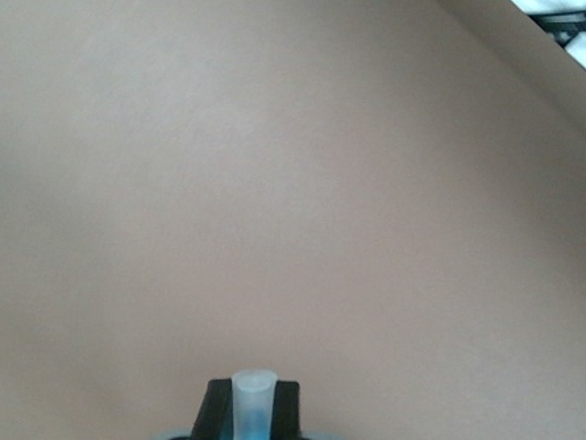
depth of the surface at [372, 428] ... 0.369 m
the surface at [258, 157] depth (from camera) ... 0.382 m
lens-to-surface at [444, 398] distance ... 0.373 m
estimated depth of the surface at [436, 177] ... 0.386 m
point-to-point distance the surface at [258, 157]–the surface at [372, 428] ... 0.216 m
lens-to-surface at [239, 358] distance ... 0.369 m
